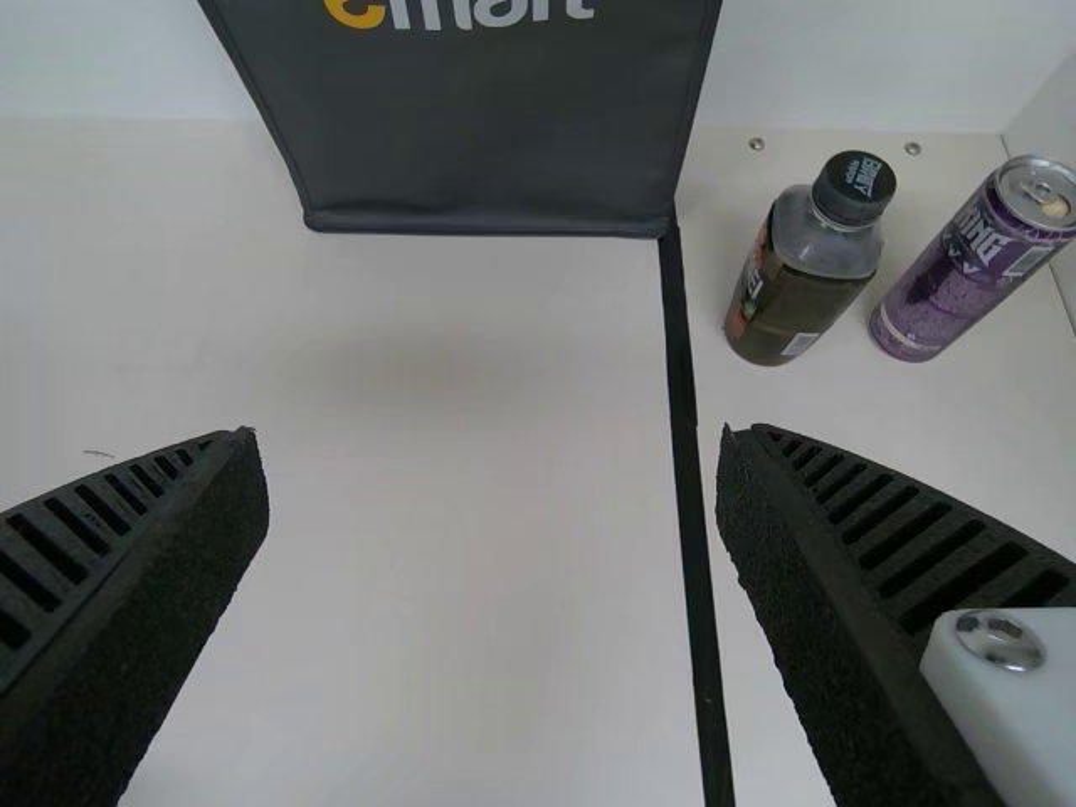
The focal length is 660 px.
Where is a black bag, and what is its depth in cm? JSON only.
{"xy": [421, 116], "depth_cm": 44.6}
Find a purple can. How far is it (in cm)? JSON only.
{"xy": [1017, 219], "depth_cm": 36.7}
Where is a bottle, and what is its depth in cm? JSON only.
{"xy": [816, 253], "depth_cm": 38.3}
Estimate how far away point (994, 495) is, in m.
0.458
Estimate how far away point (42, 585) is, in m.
0.073
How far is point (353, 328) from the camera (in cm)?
50.4
